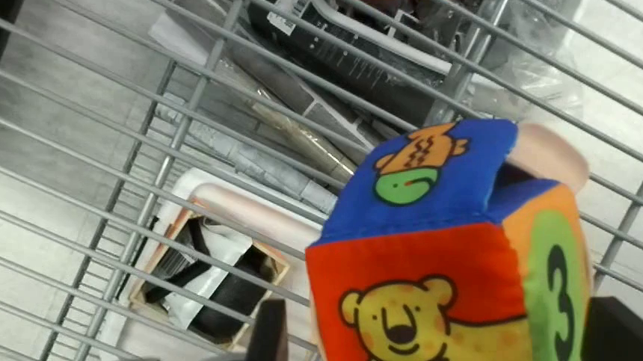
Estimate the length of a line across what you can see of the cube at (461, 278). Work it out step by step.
Physical size ≈ 10.6 cm
Endpoints: (310, 282), (589, 276)
Size in pixels = sqrt((589 - 310)^2 + (282 - 276)^2) = 279 px
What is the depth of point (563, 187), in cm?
20.6
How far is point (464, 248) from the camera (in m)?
0.169
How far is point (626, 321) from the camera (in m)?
0.141
